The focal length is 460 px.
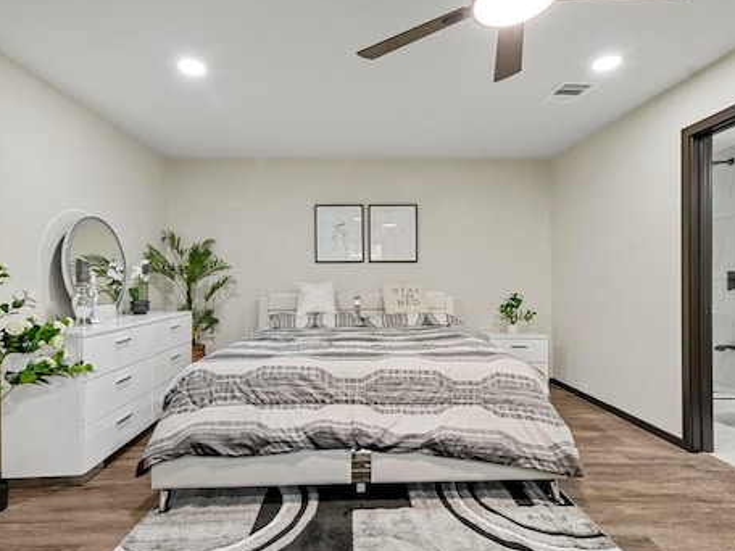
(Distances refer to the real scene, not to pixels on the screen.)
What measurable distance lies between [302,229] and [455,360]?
2.79 metres

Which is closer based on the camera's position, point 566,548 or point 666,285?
point 566,548

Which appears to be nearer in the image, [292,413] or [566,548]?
[566,548]

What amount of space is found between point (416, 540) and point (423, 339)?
1.61 meters

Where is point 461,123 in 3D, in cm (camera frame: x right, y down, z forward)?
(78, -127, 384)

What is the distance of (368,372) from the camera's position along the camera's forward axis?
8.04 feet

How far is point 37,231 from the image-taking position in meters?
2.88

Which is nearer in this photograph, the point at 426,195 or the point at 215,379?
the point at 215,379

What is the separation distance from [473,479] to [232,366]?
1.37 metres

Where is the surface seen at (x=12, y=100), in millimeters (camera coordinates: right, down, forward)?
(-2127, -1043, 2696)

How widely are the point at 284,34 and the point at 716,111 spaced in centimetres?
260

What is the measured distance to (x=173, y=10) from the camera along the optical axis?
2.18 m

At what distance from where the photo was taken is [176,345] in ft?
12.4

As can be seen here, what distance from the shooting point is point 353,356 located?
265 centimetres

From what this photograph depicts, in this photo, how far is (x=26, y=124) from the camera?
2808mm

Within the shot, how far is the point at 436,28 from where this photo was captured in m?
1.76

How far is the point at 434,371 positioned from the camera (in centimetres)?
246

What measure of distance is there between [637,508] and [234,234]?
13.6ft

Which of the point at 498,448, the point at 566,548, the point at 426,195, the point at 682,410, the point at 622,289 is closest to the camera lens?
the point at 566,548

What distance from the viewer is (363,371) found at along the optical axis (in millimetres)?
2459

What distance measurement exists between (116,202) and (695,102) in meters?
4.34

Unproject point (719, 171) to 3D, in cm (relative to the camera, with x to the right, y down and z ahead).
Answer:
(361, -106, 478)

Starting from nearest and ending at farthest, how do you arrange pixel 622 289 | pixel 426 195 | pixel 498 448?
1. pixel 498 448
2. pixel 622 289
3. pixel 426 195
